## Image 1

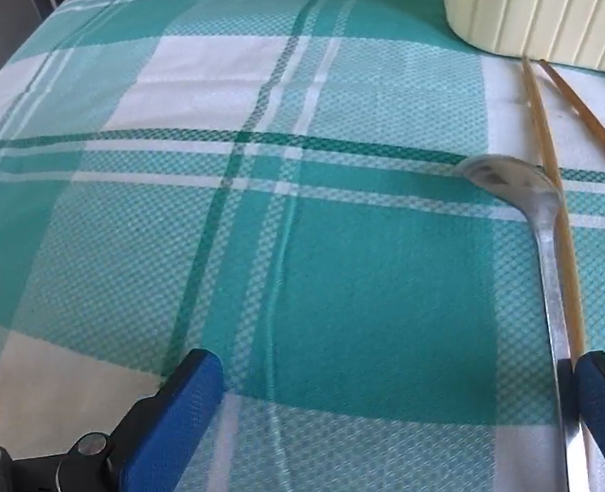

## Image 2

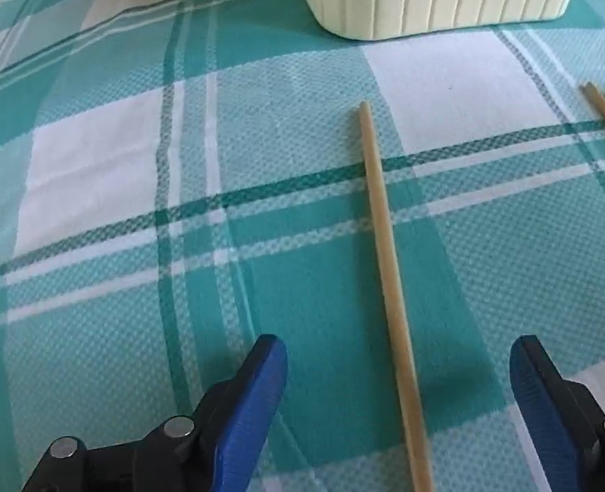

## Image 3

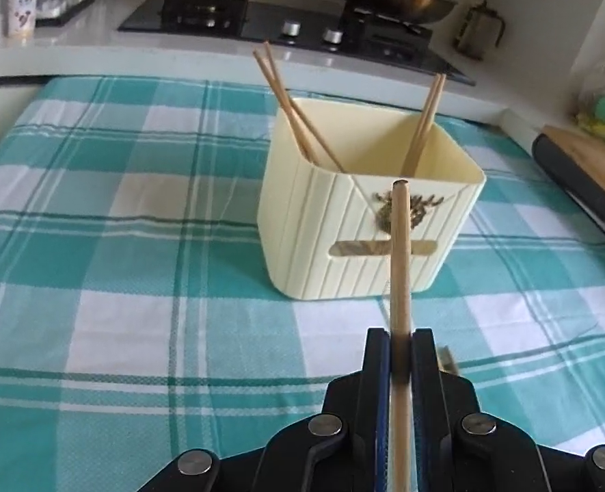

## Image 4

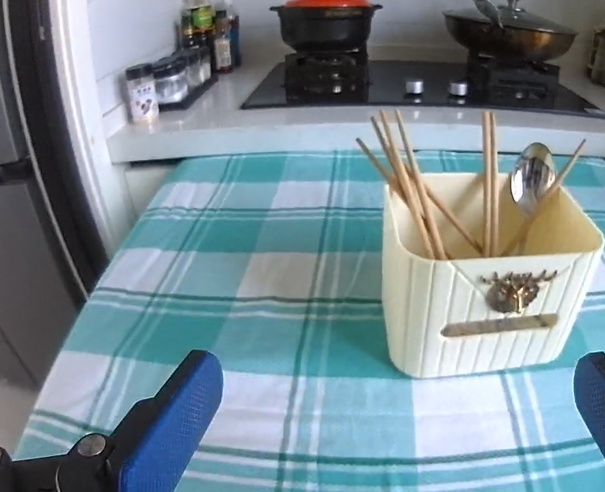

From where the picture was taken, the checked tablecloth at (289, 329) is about 39.2 cm away.
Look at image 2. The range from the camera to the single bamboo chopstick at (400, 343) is 12.6 cm.
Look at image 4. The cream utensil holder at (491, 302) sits 27.0 cm from the camera.
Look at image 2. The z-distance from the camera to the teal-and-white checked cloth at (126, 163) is 17.2 cm.
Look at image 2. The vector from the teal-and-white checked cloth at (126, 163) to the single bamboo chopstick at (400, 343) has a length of 13.4 cm.
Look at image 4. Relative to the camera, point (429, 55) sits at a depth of 108.9 cm.
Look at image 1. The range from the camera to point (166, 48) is 21.4 cm.
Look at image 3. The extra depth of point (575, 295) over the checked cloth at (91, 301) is 12.2 cm.
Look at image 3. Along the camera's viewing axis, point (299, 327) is 33.1 cm out.
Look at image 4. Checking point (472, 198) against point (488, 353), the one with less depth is point (488, 353).
